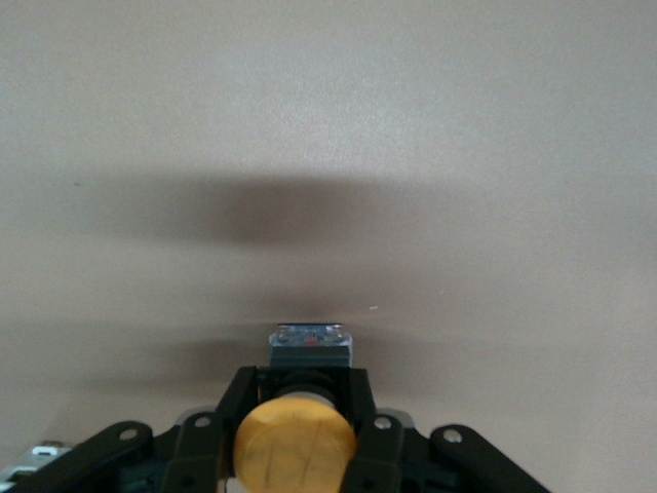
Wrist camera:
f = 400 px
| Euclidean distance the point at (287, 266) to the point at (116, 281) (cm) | 8 |
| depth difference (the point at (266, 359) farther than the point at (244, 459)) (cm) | 8 |
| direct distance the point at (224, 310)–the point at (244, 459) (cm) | 9 |
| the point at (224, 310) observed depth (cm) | 19 |
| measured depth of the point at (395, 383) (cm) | 20 |
